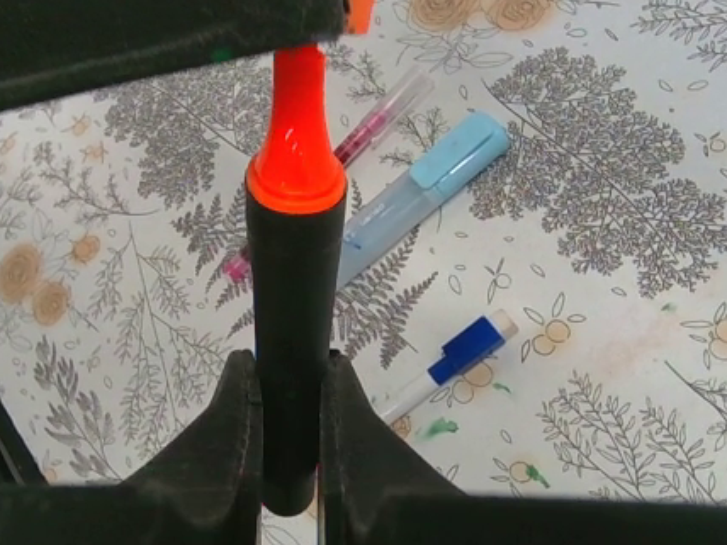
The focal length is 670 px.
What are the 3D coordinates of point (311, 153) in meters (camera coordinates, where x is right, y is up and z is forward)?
(-0.008, 0.018, 0.100)

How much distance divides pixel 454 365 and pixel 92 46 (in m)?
0.22

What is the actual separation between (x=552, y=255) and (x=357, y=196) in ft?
0.32

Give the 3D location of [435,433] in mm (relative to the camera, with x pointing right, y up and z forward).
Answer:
(30, -68, 282)

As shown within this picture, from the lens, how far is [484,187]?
312 millimetres

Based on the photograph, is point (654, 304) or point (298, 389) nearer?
point (298, 389)

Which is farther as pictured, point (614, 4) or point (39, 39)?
point (614, 4)

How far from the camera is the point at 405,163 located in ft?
1.09

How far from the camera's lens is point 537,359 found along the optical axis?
0.28 m

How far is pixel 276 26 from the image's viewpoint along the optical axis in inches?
3.10

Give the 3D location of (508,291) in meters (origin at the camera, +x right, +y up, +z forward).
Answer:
(0.061, -0.008, 0.292)

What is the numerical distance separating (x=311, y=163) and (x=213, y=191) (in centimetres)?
28.1

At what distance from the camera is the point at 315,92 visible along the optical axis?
99 mm

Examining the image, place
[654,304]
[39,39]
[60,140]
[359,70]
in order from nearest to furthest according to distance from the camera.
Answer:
[39,39] → [654,304] → [359,70] → [60,140]

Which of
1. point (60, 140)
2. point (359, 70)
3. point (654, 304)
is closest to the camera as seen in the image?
point (654, 304)

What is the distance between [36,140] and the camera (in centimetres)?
44.2

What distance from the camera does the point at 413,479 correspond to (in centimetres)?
8.1

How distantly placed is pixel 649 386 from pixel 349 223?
5.66 inches

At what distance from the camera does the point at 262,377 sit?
0.12 metres

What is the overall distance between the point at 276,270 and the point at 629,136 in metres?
0.23

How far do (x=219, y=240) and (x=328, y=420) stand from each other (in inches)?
10.44

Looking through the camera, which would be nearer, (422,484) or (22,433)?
(422,484)

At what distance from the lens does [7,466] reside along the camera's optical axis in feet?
1.18
